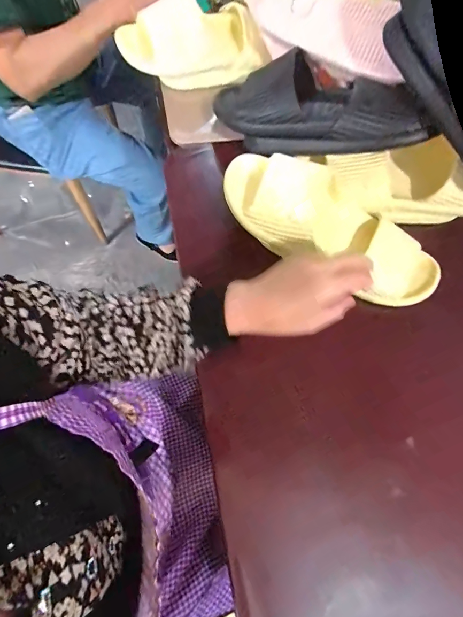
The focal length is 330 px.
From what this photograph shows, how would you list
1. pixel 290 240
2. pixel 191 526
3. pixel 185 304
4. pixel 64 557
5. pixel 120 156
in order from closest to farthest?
pixel 64 557 < pixel 185 304 < pixel 290 240 < pixel 191 526 < pixel 120 156

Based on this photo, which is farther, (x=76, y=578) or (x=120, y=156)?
(x=120, y=156)

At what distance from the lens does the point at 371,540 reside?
391 mm

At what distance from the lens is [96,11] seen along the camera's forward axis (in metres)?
0.559

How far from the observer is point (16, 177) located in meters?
1.285

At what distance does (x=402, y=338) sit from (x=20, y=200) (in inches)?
58.24

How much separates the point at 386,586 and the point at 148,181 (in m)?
0.927

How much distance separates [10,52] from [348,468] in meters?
0.858

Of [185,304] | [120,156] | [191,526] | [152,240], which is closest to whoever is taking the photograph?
[185,304]

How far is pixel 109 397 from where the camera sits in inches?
20.39

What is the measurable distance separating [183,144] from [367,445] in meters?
0.527

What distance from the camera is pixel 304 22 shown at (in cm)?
48.0

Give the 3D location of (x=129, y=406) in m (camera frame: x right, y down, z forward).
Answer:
(-0.157, 0.150, 0.510)

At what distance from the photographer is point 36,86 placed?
63.2 centimetres

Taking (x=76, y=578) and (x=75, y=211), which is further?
(x=75, y=211)

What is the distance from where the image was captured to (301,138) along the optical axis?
0.456m

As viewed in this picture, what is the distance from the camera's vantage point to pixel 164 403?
55.1 cm

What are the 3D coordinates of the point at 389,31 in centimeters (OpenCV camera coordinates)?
(19.8, -34.7, 41.6)

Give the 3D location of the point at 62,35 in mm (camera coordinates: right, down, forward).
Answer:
(-290, -468, 567)

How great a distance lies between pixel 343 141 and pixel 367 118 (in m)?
0.037

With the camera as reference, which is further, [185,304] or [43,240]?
[43,240]

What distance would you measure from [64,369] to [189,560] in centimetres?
36.9

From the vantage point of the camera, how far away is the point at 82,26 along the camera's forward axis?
1.858 ft
